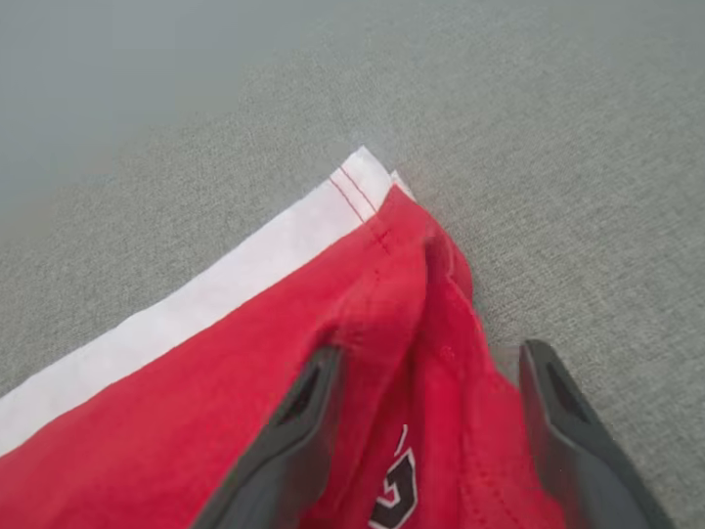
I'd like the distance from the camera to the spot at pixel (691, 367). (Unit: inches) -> 4.0
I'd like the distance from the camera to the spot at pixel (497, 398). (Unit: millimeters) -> 111
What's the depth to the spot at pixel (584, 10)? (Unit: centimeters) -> 19.8
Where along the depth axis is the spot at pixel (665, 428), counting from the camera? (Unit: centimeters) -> 9.8
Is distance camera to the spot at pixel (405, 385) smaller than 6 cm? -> No
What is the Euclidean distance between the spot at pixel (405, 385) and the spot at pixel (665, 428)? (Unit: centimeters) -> 6.2
